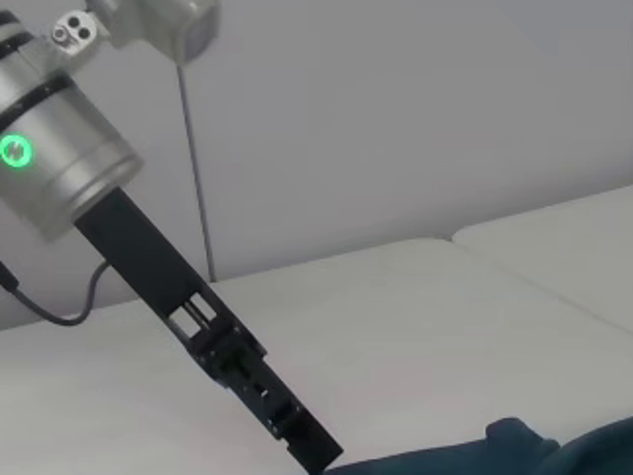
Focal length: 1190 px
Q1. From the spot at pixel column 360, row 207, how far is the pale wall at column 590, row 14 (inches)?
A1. 9.8

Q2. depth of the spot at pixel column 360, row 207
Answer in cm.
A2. 94.5

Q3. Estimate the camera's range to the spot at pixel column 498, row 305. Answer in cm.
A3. 78.5

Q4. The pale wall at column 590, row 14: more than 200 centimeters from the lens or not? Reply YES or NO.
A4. NO

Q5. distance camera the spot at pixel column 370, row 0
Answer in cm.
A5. 90.2

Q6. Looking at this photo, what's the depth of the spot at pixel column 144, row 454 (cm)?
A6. 64.6

